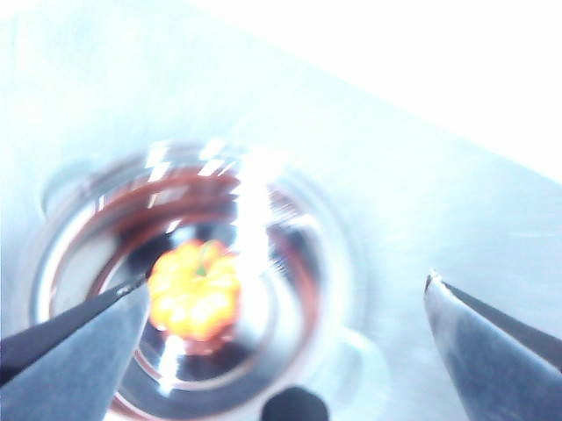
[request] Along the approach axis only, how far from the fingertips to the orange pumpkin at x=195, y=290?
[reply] 14.5 centimeters in the pointing direction.
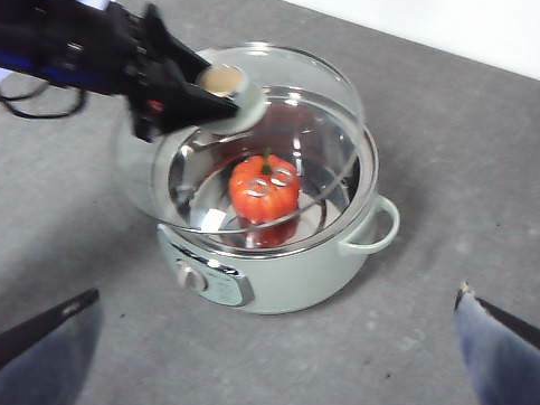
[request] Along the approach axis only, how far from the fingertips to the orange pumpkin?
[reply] 39.0 centimeters in the pointing direction.
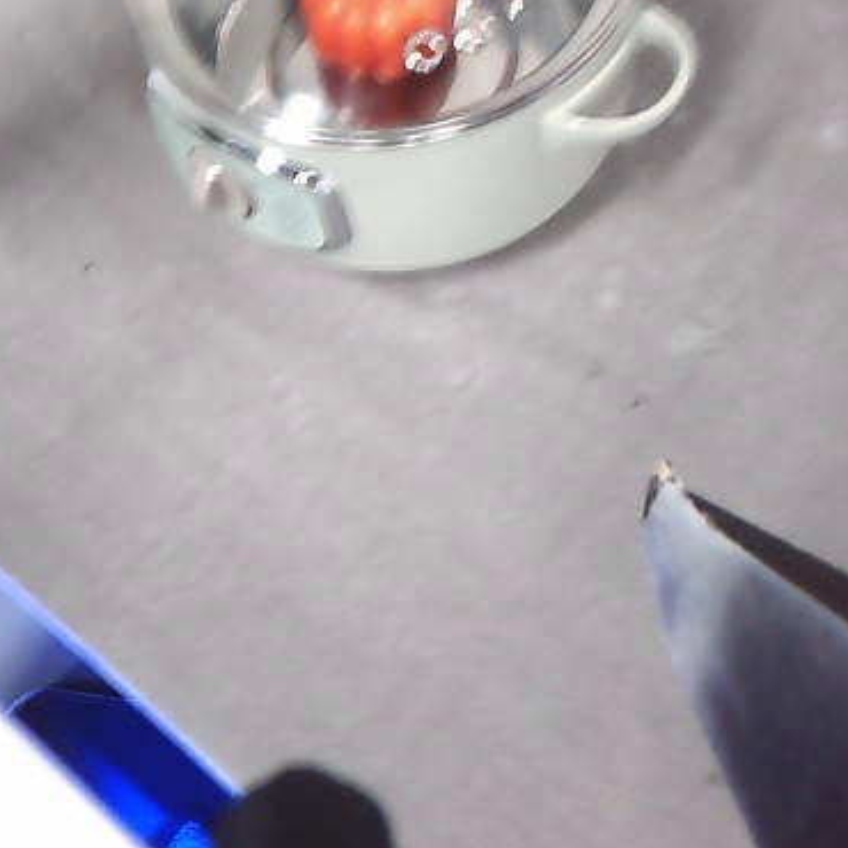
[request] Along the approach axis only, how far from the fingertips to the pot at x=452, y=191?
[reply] 33.1 centimeters in the pointing direction.
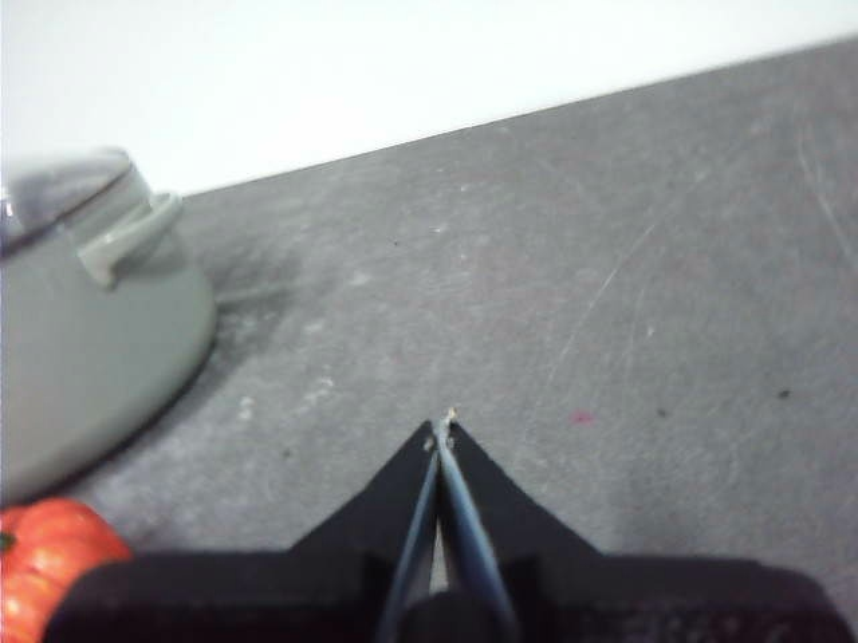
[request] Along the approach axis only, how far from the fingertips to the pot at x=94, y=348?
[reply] 19.2 centimeters in the pointing direction.
